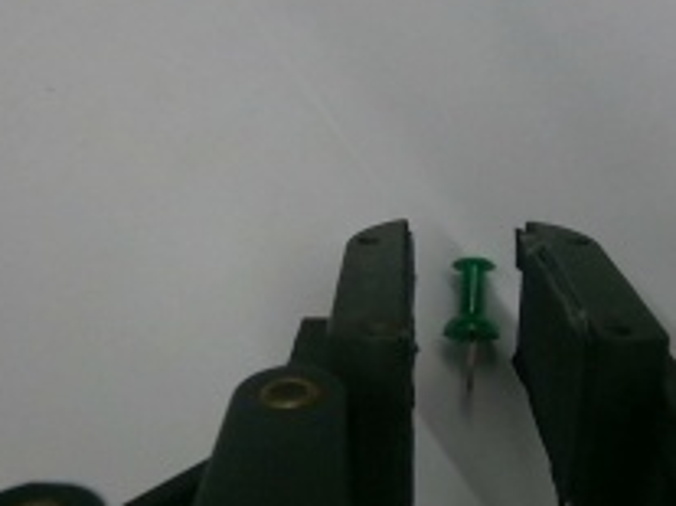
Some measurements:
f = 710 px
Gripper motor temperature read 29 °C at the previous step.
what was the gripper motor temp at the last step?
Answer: 29 °C
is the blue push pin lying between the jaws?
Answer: there's a pin there, but it's green
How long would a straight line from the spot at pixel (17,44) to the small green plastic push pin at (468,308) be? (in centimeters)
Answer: 10.6 cm
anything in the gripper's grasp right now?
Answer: No, the jaws are open and not gripping anything.
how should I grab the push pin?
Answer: by the plastic body, avoid the sharp tip
